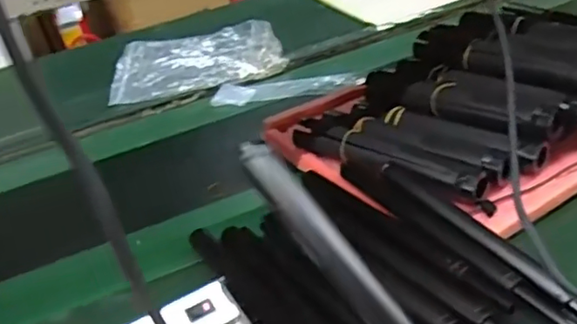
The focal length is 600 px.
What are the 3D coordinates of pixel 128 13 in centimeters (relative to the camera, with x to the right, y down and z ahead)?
(-68.4, -63.6, 255.7)

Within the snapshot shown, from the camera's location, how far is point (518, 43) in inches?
28.90

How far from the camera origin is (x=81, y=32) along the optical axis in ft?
8.84

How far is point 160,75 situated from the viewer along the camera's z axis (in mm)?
1049

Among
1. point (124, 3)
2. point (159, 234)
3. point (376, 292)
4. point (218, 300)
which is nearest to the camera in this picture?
point (376, 292)

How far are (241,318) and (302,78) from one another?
2.118ft

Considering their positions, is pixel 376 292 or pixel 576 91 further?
pixel 576 91

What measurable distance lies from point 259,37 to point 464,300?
712 millimetres

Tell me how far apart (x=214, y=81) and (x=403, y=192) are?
0.49 m

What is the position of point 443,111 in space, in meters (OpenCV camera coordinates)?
(0.189, -0.061, 0.728)

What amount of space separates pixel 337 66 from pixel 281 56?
0.11m

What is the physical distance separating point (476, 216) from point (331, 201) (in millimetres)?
149

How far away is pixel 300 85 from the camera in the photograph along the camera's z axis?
0.97 meters

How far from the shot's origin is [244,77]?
101.9cm

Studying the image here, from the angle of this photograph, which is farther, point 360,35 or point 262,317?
point 360,35

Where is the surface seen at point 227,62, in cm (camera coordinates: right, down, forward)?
(-10.6, -17.5, 104.6)

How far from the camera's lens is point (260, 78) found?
40.13 inches

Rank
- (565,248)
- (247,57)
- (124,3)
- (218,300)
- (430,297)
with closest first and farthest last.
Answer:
(218,300) → (430,297) → (565,248) → (247,57) → (124,3)

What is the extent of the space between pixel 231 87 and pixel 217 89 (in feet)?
0.08

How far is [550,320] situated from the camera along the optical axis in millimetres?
500

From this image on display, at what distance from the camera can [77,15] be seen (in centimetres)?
266.3

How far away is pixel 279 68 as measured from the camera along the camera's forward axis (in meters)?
1.03
